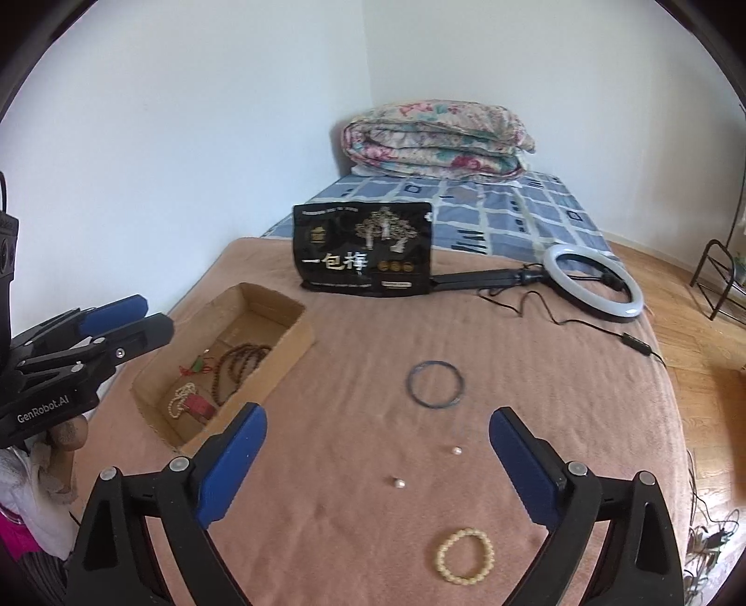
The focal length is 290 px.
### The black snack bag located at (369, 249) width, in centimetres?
15.7 cm

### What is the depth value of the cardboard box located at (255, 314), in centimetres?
46.6 cm

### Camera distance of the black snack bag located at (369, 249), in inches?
18.1 in

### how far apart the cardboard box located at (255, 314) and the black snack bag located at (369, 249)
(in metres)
0.224 m

